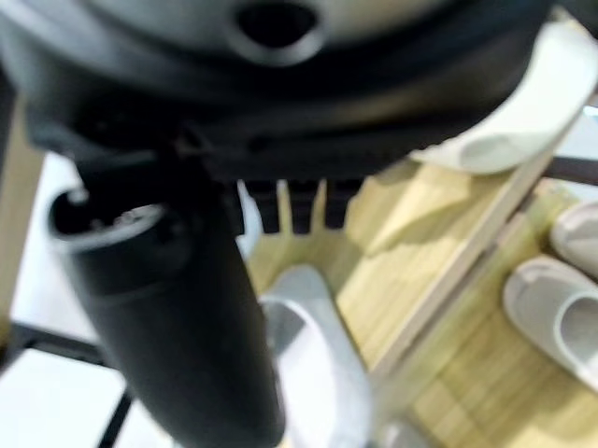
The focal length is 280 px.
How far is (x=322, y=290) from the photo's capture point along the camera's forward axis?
0.287 metres

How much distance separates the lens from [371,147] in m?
0.062

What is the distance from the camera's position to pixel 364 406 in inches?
7.59

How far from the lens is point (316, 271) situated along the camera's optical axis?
0.324 meters

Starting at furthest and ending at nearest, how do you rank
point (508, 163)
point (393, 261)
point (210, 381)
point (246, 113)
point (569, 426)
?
point (569, 426) → point (393, 261) → point (508, 163) → point (210, 381) → point (246, 113)

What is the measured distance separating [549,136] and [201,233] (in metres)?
0.187

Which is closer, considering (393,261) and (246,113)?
(246,113)

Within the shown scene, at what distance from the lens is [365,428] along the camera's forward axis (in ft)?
0.636

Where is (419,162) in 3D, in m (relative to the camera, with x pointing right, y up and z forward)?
(0.103, 0.060, 0.246)

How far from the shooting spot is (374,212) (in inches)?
10.94

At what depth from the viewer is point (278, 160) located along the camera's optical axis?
0.064 metres

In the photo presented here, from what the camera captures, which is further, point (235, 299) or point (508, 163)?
point (508, 163)

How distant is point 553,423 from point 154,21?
21.33 inches

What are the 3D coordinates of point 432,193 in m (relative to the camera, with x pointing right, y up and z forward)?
(0.107, 0.031, 0.229)

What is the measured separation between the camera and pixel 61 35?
42 millimetres

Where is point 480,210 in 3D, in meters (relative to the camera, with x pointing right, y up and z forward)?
(0.122, 0.014, 0.192)

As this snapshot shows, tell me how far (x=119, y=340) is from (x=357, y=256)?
0.773 ft

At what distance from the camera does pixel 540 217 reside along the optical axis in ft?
1.393

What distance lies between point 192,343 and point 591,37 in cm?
22.3

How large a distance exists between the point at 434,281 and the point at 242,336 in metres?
0.173

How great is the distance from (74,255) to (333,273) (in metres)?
0.262

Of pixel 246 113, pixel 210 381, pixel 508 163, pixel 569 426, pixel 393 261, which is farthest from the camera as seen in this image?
pixel 569 426

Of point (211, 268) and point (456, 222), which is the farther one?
point (456, 222)
